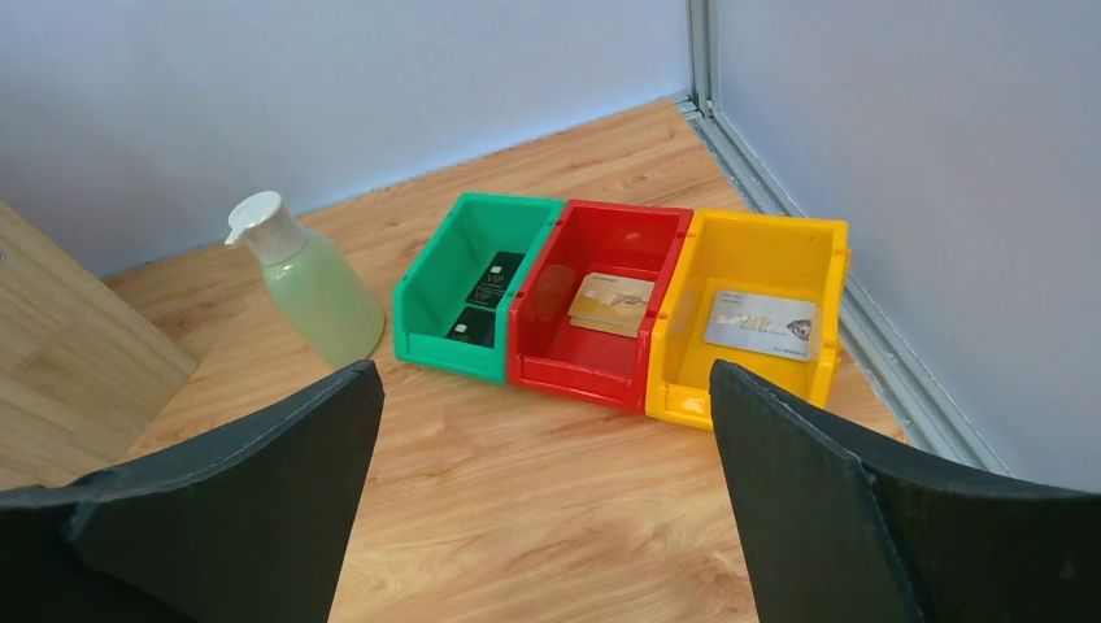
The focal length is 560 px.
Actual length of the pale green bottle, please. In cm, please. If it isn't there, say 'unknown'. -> 18.5 centimeters
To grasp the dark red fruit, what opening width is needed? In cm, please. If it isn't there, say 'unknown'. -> unknown
